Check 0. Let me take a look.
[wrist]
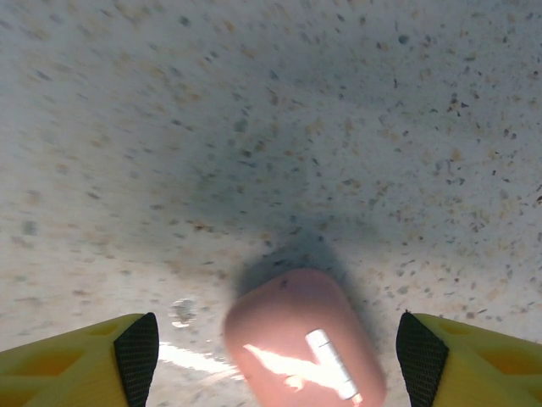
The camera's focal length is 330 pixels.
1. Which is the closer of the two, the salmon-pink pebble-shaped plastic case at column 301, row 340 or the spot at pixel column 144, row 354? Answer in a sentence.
In the depth comparison of the salmon-pink pebble-shaped plastic case at column 301, row 340 and the spot at pixel column 144, row 354, the closer one is the spot at pixel column 144, row 354.
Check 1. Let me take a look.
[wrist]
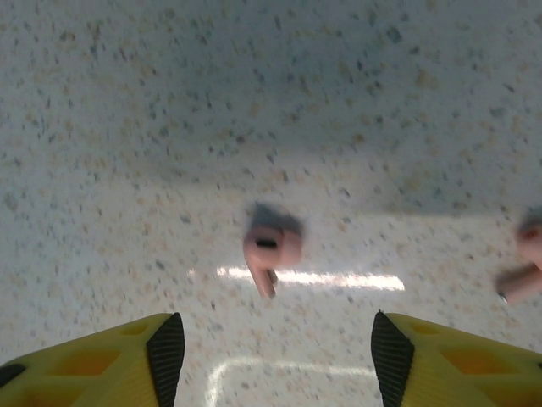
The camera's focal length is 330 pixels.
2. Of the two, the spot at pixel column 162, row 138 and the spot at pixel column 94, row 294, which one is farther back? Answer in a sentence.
For the spot at pixel column 162, row 138 versus the spot at pixel column 94, row 294, the deeper object is the spot at pixel column 94, row 294.
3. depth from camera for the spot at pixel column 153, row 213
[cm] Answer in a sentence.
The estimated depth of the spot at pixel column 153, row 213 from the camera is 13.5 cm.
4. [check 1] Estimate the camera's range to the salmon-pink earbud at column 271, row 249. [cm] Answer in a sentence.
The salmon-pink earbud at column 271, row 249 appears at a camera distance of 11.8 cm.
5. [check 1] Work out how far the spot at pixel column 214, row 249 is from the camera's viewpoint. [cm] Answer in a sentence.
The z-distance from the camera to the spot at pixel column 214, row 249 is 13.6 cm.
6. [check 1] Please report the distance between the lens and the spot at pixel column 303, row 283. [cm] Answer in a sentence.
The depth at the spot at pixel column 303, row 283 is 13.5 cm.
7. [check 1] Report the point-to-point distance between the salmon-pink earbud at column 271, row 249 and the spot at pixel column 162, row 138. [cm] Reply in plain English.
Straight-line distance, the salmon-pink earbud at column 271, row 249 to the spot at pixel column 162, row 138: 5.7 cm.
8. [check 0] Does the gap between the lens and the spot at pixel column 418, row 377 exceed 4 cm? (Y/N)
Y
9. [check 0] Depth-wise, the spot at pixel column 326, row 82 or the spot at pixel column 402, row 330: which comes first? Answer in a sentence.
Between the spot at pixel column 326, row 82 and the spot at pixel column 402, row 330, the one more in the foreground is the spot at pixel column 402, row 330.
